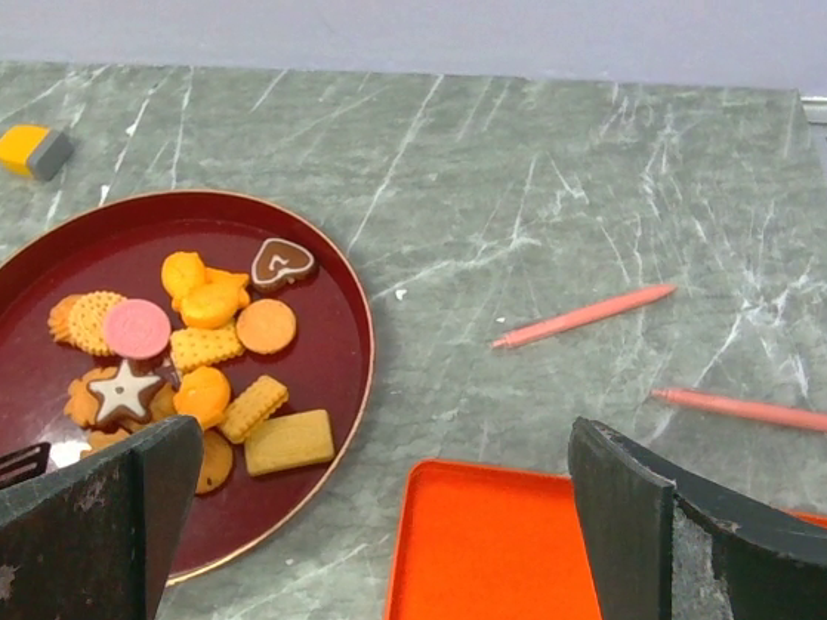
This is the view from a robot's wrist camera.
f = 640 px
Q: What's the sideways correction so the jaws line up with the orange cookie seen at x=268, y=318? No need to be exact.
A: Left by 94 millimeters
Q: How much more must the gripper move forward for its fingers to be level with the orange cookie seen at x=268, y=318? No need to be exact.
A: 228 millimeters
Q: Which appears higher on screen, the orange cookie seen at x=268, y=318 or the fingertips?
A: The orange cookie seen at x=268, y=318
